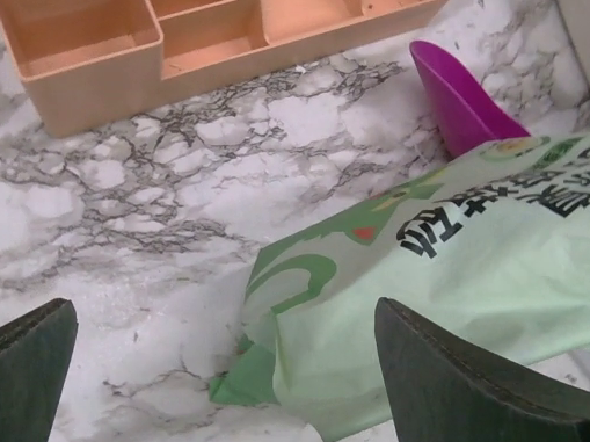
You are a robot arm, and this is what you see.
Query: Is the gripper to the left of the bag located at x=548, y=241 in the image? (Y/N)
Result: Y.
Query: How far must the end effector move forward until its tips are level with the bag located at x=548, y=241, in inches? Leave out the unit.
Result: 1.6
